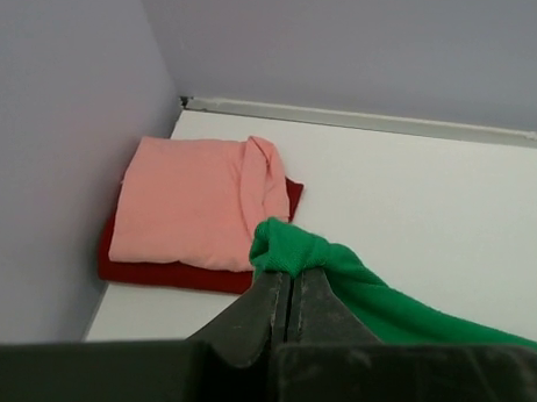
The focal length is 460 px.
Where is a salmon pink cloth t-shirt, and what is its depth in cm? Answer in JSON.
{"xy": [194, 199], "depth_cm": 63.2}
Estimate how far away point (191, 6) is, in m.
0.659
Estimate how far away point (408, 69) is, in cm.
69.1
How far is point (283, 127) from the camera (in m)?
0.766
